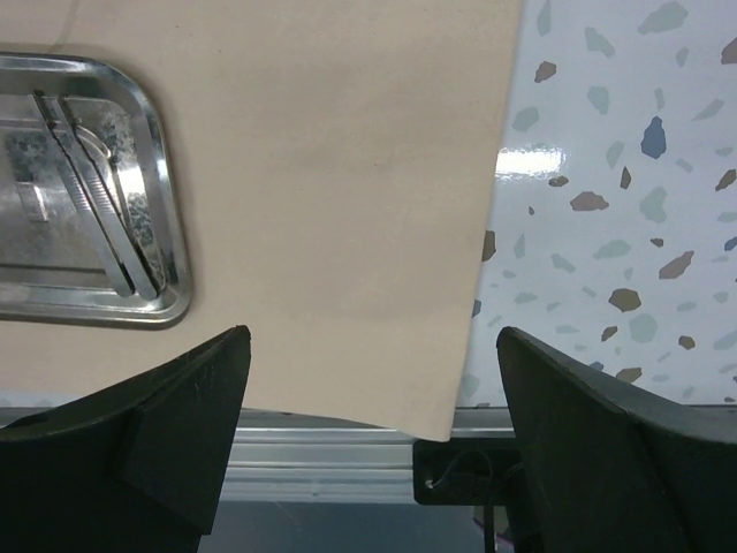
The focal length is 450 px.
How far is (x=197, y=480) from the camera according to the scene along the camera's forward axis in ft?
0.348

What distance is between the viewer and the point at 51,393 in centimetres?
35.3

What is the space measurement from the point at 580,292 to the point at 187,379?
0.251m

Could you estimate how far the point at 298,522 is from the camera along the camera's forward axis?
41.2 cm

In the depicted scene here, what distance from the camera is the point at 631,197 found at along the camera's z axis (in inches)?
9.96

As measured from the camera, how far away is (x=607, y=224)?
0.858 feet

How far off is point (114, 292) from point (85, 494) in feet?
0.867

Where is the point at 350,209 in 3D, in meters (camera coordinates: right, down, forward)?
(-0.016, -0.043, 0.262)

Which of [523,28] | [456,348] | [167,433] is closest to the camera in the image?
[167,433]

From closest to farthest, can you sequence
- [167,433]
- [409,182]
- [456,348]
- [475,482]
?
[167,433] < [409,182] < [456,348] < [475,482]

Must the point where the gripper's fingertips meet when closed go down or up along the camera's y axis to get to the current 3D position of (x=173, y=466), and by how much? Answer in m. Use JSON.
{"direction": "down", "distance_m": 0.020}

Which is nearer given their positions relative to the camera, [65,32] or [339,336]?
[65,32]

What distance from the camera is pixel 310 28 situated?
218 mm

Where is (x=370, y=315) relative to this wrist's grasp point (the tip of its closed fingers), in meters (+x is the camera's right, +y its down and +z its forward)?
(-0.003, 0.003, 0.147)

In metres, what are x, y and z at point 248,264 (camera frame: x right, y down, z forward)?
(-0.081, -0.012, 0.282)

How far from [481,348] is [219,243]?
7.27 inches

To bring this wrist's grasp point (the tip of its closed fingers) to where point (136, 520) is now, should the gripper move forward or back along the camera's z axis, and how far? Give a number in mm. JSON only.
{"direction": "back", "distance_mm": 70}

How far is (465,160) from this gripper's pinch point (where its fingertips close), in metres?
0.137

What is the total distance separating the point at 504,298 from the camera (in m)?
0.290

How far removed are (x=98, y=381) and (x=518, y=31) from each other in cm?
36.2

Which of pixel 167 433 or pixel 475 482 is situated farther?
pixel 475 482

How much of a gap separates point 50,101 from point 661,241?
0.351 metres

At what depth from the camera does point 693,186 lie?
24.8cm

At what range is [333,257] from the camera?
0.277 meters

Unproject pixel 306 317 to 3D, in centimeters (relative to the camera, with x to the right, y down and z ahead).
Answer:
(-4.7, 2.2, 30.0)

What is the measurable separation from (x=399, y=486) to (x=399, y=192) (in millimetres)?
256

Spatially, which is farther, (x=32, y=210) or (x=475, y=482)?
(x=475, y=482)
